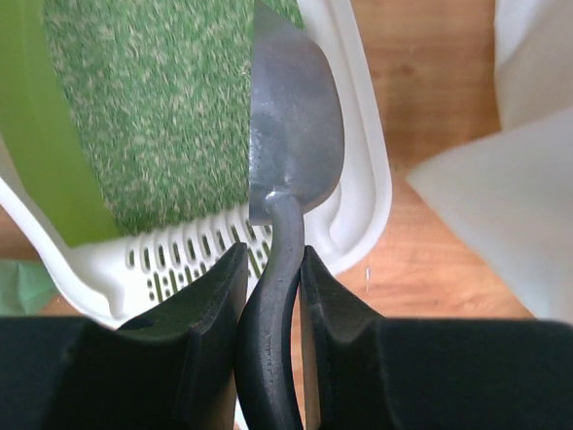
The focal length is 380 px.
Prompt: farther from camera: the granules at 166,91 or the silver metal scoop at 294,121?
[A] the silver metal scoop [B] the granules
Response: B

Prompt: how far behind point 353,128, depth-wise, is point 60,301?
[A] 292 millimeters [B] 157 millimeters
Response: B

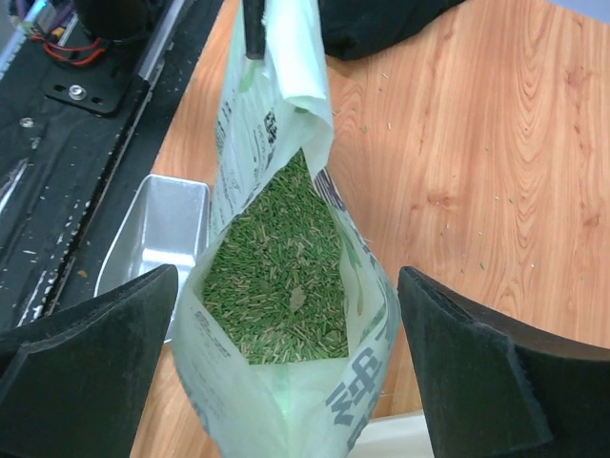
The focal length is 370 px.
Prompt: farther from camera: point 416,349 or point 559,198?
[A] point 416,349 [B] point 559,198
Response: B

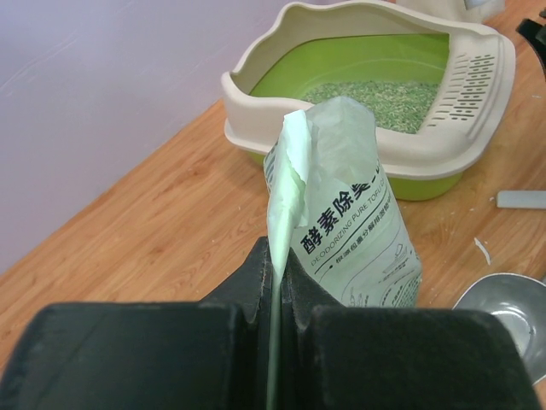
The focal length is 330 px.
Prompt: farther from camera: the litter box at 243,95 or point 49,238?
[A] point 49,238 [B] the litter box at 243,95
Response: A

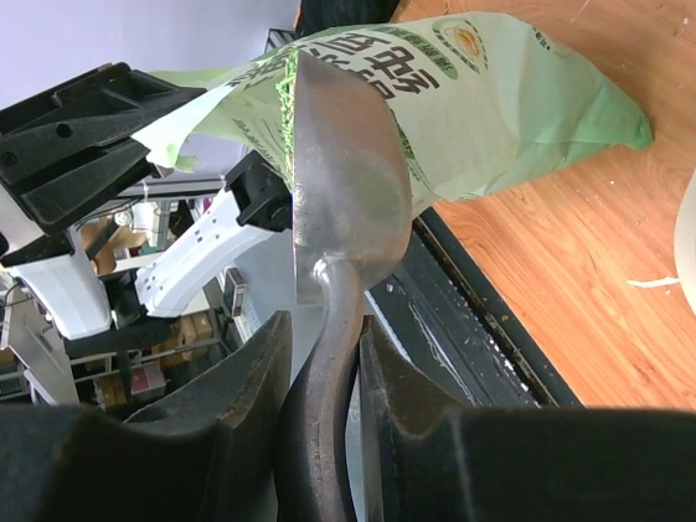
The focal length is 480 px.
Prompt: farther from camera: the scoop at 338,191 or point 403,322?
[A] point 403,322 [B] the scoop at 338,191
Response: A

